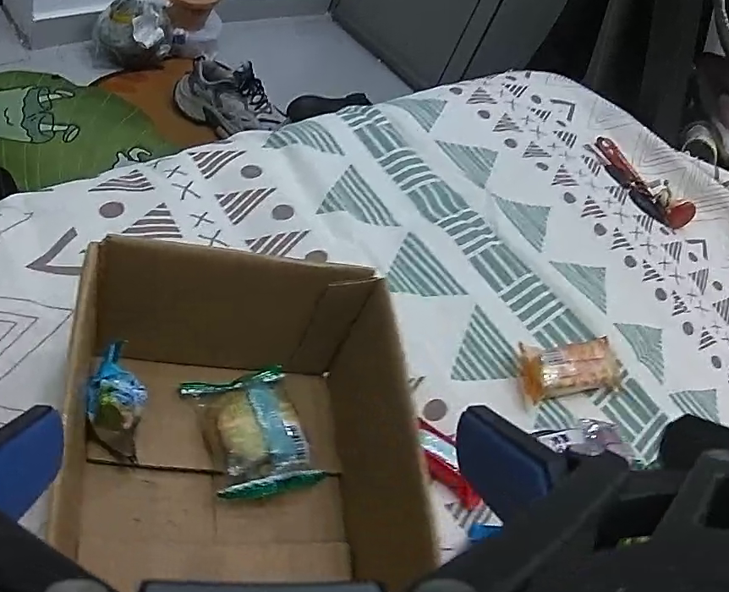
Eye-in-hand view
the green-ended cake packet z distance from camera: 0.323 meters
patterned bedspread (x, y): (438, 206)
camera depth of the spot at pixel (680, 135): 0.812 meters
